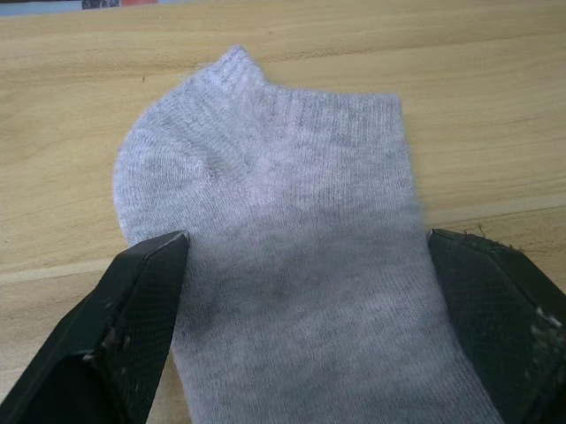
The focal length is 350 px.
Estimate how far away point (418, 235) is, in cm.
9.8
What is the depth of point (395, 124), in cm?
11.1
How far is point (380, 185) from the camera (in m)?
0.103
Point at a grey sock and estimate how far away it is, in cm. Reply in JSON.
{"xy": [313, 320], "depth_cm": 8.9}
